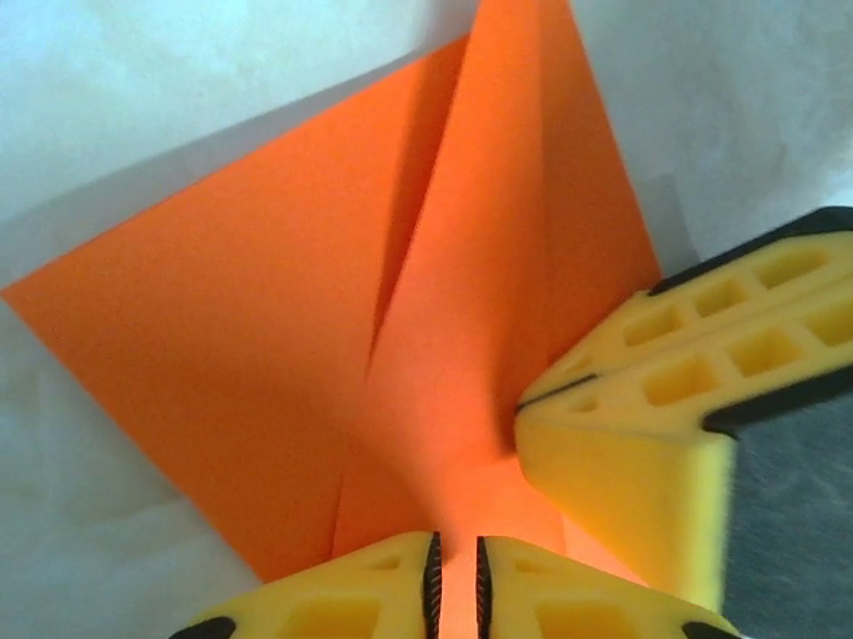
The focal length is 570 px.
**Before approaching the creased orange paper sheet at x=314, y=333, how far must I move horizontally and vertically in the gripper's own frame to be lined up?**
2.1 cm left / 3.8 cm up

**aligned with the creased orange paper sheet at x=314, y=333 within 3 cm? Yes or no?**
no

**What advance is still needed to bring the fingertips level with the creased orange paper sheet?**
approximately 0.6 cm

